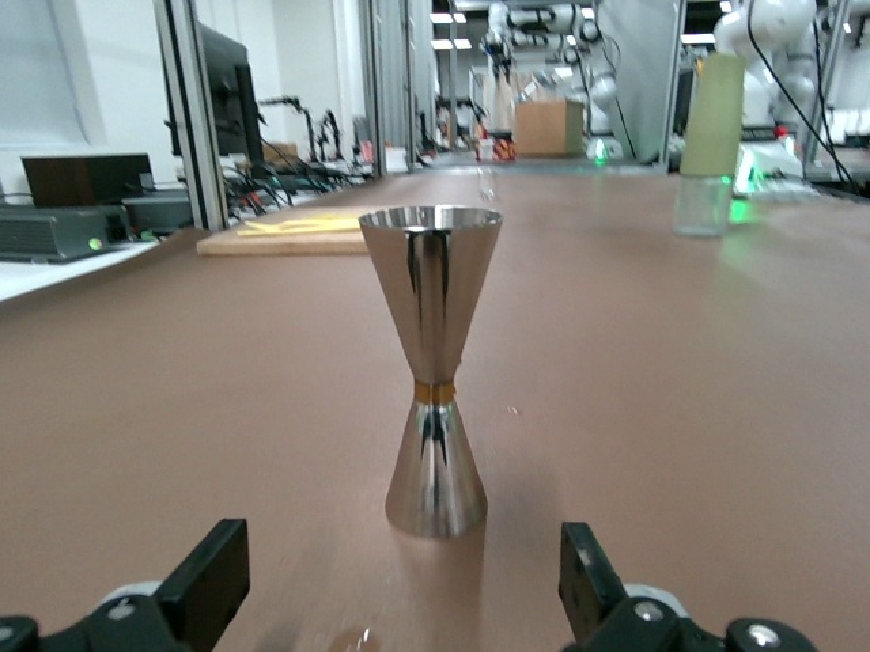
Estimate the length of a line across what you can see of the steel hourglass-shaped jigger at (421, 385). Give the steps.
Actual size ≈ 12.1 cm
Endpoints: (414, 535), (431, 207)
Apparent size = √((431 − 414)² + (535 − 207)²) = 328 px
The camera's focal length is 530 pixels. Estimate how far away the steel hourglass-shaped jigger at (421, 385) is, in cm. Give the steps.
Depth = focal length × actual size ÷ apparent size = 530 × 12.1 ÷ 328 = 19.6 cm
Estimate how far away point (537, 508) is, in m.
0.208
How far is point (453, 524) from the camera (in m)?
0.198
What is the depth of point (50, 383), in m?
0.324
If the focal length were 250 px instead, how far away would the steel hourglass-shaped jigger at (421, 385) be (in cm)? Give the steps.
Depth = focal length × actual size ÷ apparent size = 250 × 12.1 ÷ 328 = 9.2 cm
